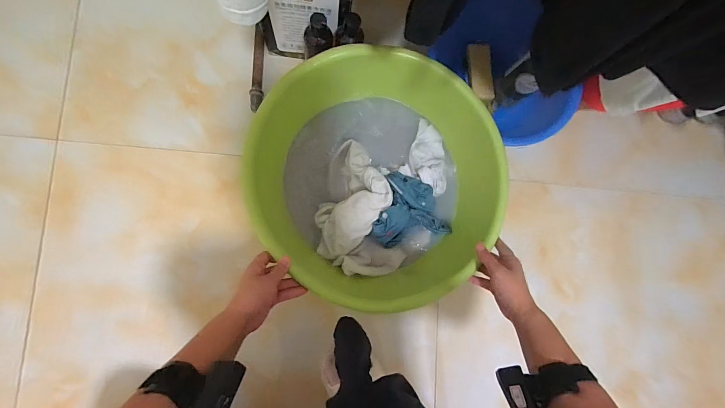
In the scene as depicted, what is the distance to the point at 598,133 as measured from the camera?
783mm

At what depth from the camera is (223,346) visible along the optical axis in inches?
14.85

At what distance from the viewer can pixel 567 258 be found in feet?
2.439

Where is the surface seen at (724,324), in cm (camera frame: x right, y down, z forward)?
(91.8, 30.5, 79.9)

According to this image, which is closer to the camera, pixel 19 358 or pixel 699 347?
pixel 19 358

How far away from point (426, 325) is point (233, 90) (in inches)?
25.79

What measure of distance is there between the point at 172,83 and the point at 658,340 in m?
1.281

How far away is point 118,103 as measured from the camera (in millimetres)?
646

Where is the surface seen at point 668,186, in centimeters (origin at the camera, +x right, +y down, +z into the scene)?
(79.2, -4.6, 81.6)

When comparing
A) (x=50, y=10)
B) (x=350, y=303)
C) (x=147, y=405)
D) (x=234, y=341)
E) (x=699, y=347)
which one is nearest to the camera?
(x=147, y=405)

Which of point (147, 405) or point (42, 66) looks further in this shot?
point (42, 66)

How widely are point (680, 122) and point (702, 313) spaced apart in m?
0.487

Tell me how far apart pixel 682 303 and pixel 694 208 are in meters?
0.240

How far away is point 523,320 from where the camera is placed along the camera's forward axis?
455 mm

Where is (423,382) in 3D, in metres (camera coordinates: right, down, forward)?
(0.129, 0.380, 0.670)

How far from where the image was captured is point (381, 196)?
2.019 feet

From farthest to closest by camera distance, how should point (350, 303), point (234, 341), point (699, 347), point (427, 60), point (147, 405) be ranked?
1. point (699, 347)
2. point (427, 60)
3. point (350, 303)
4. point (234, 341)
5. point (147, 405)

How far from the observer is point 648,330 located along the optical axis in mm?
774

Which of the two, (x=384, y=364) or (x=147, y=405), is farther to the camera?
(x=384, y=364)

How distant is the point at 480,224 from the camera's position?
23.48 inches

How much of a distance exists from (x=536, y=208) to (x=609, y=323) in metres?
0.323

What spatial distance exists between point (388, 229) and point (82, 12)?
0.773 meters

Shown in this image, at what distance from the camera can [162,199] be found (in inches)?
25.75
